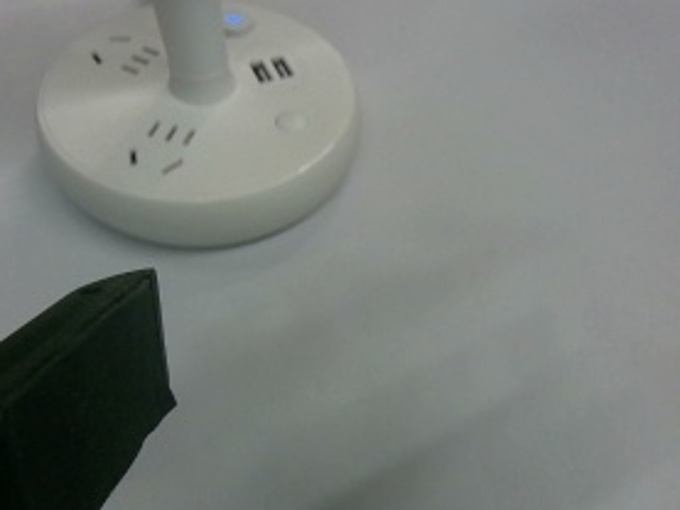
Along the camera's viewing axis, the white stem at (192, 38) is 18cm out.
Along the camera's viewing axis, the point at (342, 11) is 29cm out.
Along the camera's viewing axis, the point at (114, 445) is 8cm out.
Along the camera's viewing axis, the point at (349, 121) is 20cm out.
Along the camera's viewing axis, the point at (482, 297) is 20cm out.
Along the camera's viewing axis, the point at (583, 435) is 17cm out.
